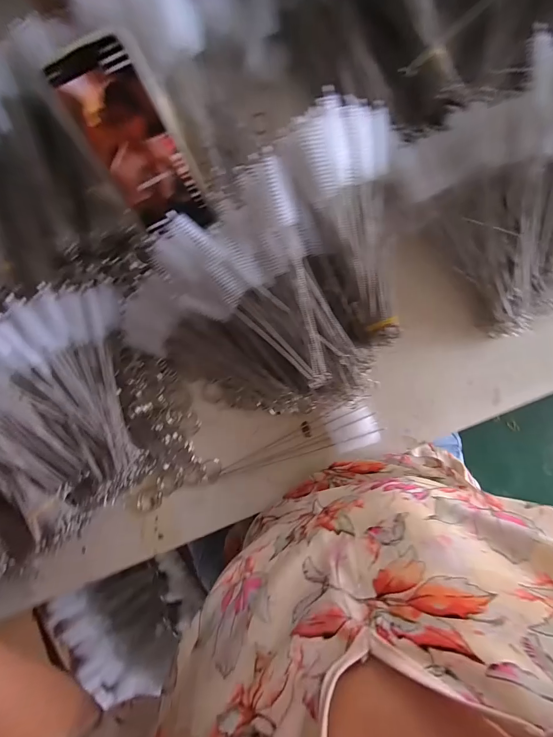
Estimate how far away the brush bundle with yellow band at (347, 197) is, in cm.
30.8
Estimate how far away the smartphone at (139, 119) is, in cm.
32.1
